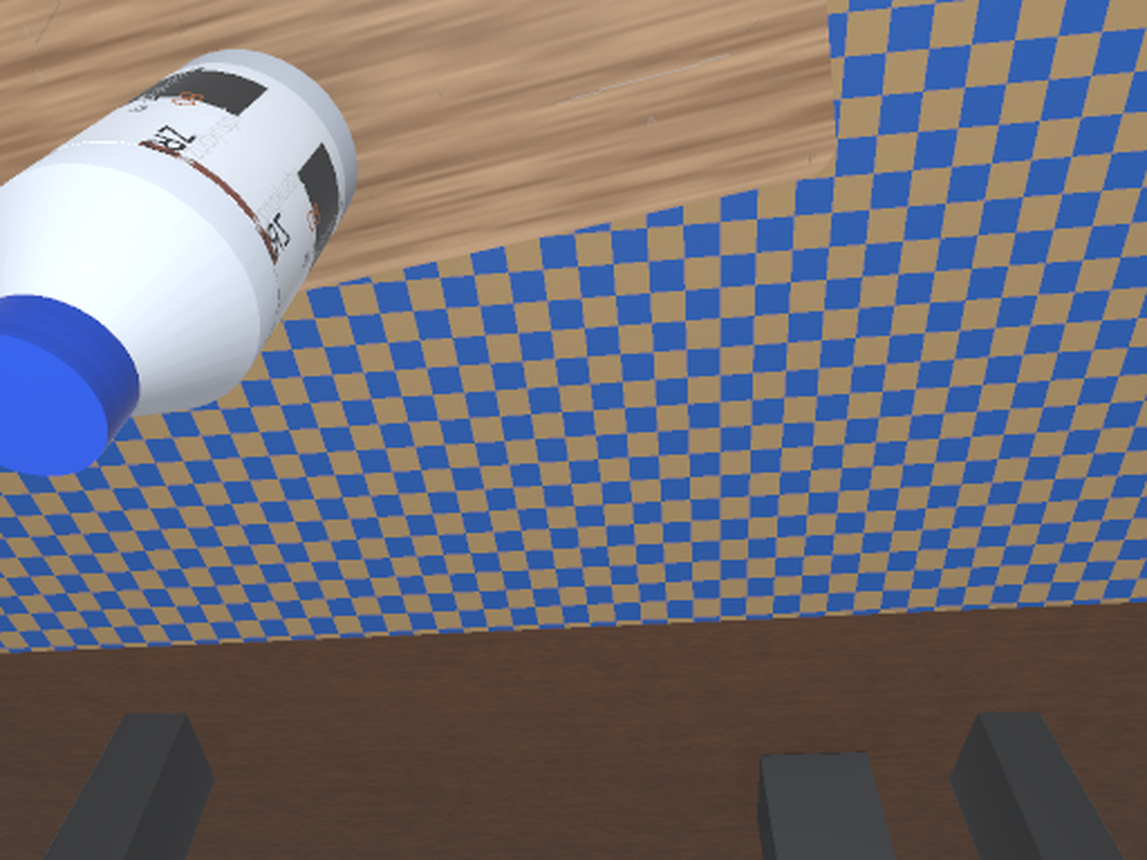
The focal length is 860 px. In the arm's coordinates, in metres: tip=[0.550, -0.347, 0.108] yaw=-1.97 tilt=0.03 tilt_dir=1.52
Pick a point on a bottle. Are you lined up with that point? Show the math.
Bottle: pixel (162, 251)
Spot straight below the gripper: (593, 221)
Error right in the image ≈ -0.080 m
Error up in the image ≈ 0.035 m, after correcting for the viewing angle (in raw pixels, the point is below the landing spot)
Image right, in the arm's axes = (cos(yaw), sin(yaw)) = (cos(-1.97), sin(-1.97)) = (-0.389, -0.921)
Image up, in the arm's axes = (-sin(yaw), cos(yaw)) = (0.921, -0.389)
Move = error right × image right + error up × image up = -0.080 × (-0.389, -0.921) + 0.035 × (0.921, -0.389) = (0.063, 0.060) m
New position = tip + move = (0.550, -0.347) + (0.063, 0.060) = (0.613, -0.287) m
Distance to move = √(0.063² + 0.060²) = 0.087 m
Lined up (within 0.02 m)? 0.087 ≥ 0.02, so no
